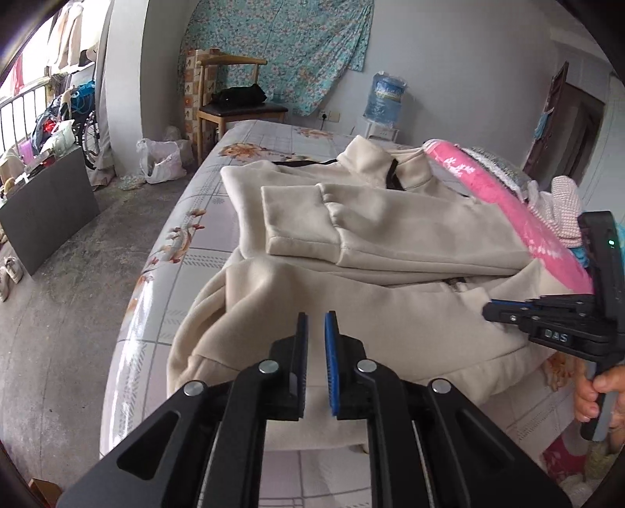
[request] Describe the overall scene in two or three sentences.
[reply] A two-jawed black gripper points at clothing laid on a bed in a room with pale walls and a bare grey floor. A hand at the right side holds another black gripper-like device. Behind the bed are a wooden chair and a floral cloth hanging on the wall, while a railing and assorted belongings are visible on the left.
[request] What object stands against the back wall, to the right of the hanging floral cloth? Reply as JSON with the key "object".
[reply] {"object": "large water bottle"}
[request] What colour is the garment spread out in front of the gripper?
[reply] The garment is cream or light beige.
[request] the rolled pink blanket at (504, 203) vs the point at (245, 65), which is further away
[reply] point at (245, 65)
